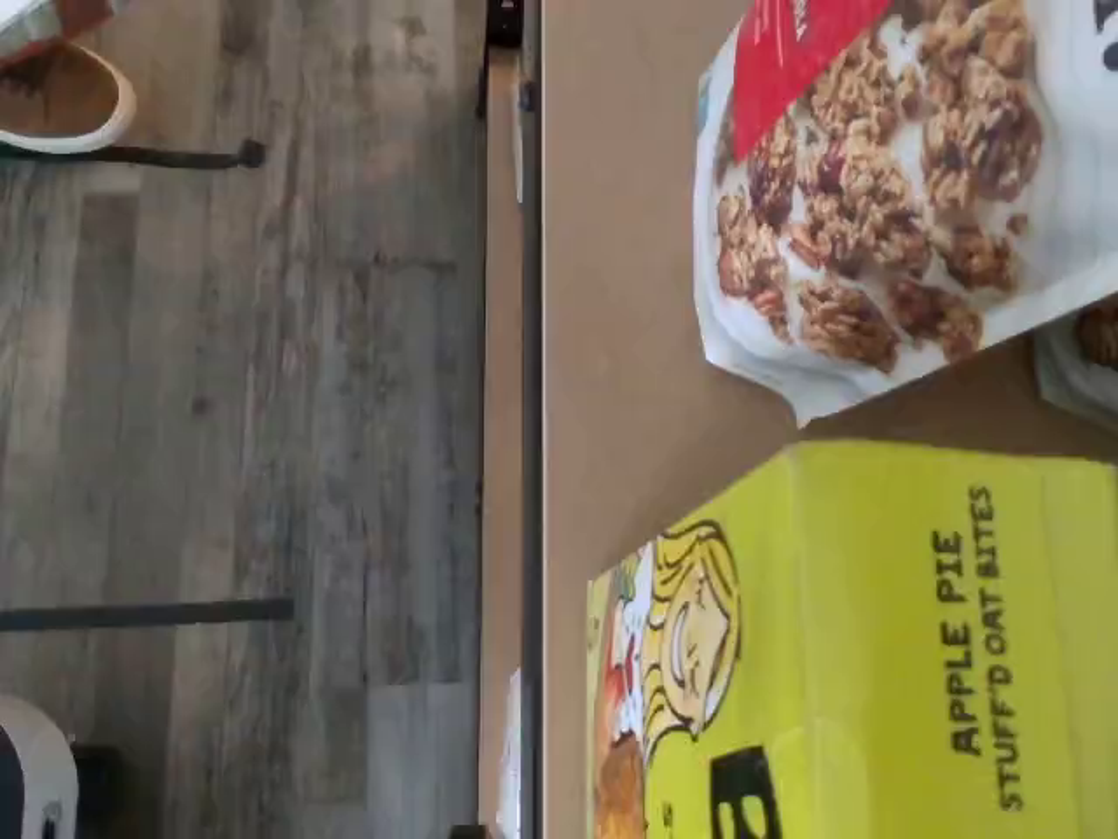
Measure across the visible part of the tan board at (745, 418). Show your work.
True size ≈ 15.8 cm
Endpoints: (546, 419), (1075, 418)
Size in pixels = √((1075 − 546)² + (419 − 418)²) = 529 px
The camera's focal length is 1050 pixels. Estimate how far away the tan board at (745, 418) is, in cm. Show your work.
Depth = focal length × true size / size in pixels = 1050 × 15.8 / 529 = 31.4 cm
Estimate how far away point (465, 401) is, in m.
1.047
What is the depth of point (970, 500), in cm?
14.2
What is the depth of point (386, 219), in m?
1.092
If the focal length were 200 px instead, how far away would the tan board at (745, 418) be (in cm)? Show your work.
Depth = focal length × true size / size in pixels = 200 × 15.8 / 529 = 6.0 cm
